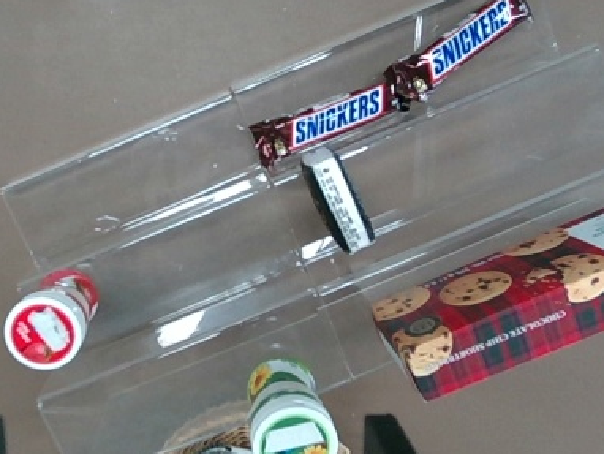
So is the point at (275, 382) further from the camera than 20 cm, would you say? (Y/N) Y
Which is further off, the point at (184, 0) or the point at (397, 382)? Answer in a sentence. It would be the point at (397, 382).
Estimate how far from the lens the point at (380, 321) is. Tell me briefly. Looks like 44.6 cm.
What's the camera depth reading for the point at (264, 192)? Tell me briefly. Roughly 57.6 cm.
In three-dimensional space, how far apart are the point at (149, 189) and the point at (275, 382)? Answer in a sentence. My estimate is 25.5 cm.
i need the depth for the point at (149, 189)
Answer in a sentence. It's roughly 56.1 cm from the lens.
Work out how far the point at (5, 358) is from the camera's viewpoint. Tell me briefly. About 57.6 cm from the camera.
